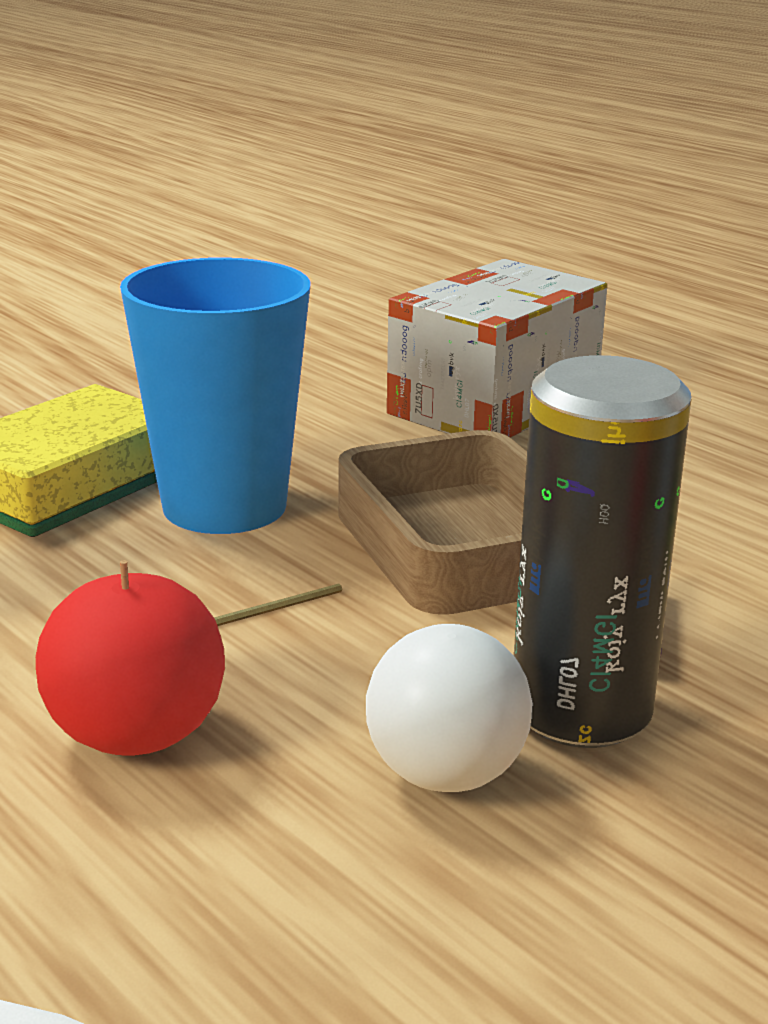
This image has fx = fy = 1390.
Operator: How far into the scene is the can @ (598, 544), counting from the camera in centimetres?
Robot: 46.2 cm
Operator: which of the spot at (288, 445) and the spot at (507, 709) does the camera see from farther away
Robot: The spot at (288, 445)
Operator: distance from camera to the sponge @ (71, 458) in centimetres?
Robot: 64.9 cm
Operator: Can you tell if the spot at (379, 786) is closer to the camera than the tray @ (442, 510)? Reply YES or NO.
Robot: YES
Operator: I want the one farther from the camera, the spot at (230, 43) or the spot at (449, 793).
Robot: The spot at (230, 43)
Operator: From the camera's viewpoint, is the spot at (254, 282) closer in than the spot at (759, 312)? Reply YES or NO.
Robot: YES
